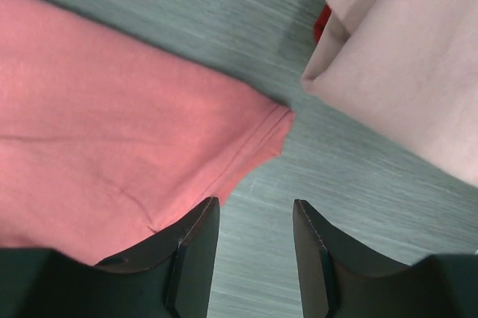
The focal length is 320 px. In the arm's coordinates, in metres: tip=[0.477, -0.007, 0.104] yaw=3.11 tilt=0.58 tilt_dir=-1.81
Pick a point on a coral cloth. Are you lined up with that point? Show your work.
Coral cloth: at (121, 132)
Where the gripper would land: (241, 160)
Gap right in the image: about -0.080 m
Gap up in the image: about 0.018 m
Image right, in the arm's axes = (cos(yaw), sin(yaw)) = (cos(3.11), sin(3.11)) = (-1.000, 0.032)
Image up, in the arm's axes = (-sin(yaw), cos(yaw)) = (-0.032, -1.000)
Move = gap right * image right + gap up * image up = -0.080 * (-1.000, 0.032) + 0.018 * (-0.032, -1.000) = (0.079, -0.021) m
Goal = tip + move = (0.477, -0.007) + (0.079, -0.021) = (0.556, -0.028) m
Length of the move = sqrt(0.079^2 + (-0.021)^2) = 0.082 m
Lined up (within 0.02 m)? 0.082 >= 0.02, so no
